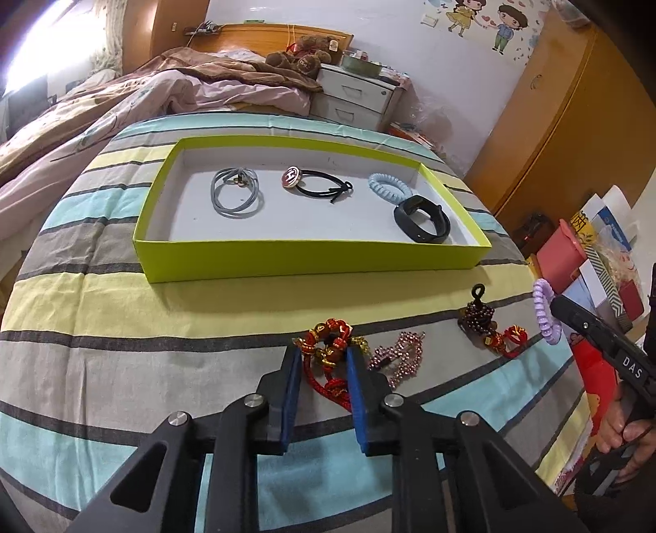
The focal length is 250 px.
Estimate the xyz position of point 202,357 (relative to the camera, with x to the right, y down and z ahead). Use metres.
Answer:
(-0.063, 0.036, 0.115)

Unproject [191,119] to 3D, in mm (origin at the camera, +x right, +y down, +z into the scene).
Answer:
(-204, -256, 281)

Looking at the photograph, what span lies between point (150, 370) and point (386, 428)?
0.11 meters

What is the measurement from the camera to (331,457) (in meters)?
0.10

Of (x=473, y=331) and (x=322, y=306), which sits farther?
(x=473, y=331)

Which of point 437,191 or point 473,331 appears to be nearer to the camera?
point 473,331

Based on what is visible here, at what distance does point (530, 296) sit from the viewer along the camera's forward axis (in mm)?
236

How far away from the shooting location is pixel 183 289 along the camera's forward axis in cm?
13.3

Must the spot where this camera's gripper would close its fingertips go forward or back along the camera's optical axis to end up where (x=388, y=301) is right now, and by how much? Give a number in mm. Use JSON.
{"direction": "forward", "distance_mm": 39}

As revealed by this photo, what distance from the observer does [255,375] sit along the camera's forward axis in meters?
0.12

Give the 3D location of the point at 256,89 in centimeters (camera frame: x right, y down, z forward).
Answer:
(-27.1, -77.7, 74.3)

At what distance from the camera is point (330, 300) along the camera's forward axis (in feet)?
0.52

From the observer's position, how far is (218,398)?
0.10m

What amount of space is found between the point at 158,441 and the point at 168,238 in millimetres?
139

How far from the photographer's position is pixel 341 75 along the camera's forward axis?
0.91 m

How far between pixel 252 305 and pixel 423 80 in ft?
5.66

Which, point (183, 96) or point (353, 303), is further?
point (183, 96)

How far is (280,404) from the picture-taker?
77 mm

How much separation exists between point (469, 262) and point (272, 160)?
8.60 inches

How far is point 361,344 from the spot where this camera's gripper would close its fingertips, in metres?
0.02

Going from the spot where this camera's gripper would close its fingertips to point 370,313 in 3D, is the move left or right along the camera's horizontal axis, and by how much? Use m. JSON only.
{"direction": "right", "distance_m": 0.029}

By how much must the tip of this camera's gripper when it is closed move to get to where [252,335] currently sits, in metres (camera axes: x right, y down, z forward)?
(-0.039, -0.009, 0.000)

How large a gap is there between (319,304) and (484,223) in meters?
0.29

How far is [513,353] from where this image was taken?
173 mm

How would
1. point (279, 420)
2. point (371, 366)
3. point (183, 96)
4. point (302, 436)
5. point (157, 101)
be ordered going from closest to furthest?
point (279, 420) < point (302, 436) < point (371, 366) < point (157, 101) < point (183, 96)

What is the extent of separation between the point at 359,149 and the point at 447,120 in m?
1.52

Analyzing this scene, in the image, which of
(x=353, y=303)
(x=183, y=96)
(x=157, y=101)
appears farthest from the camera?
(x=183, y=96)
